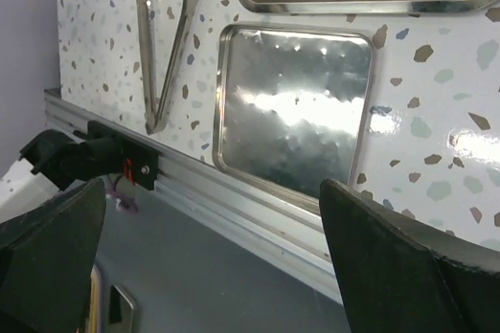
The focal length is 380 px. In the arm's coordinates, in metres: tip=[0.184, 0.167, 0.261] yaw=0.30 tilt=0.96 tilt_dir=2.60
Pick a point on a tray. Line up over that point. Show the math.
Tray: pixel (294, 84)
Where the gripper would land: (413, 116)
Gap right in the image ~ -0.120 m
Gap up in the image ~ 0.021 m
Image right, in the arm's axes = (cos(yaw), sin(yaw)) = (cos(0.30), sin(0.30)) = (0.955, 0.296)
Image up, in the arm's axes = (-sin(yaw), cos(yaw)) = (-0.296, 0.955)
Move = gap right * image right + gap up * image up = -0.120 * (0.955, 0.296) + 0.021 * (-0.296, 0.955) = (-0.121, -0.015) m
Goal = tip + move = (0.184, 0.167) + (-0.121, -0.015) = (0.063, 0.152) m
Length of the move = sqrt((-0.121)**2 + (-0.015)**2) = 0.122 m
Lined up to begin with (within 0.02 m)? 0.122 >= 0.02, so no
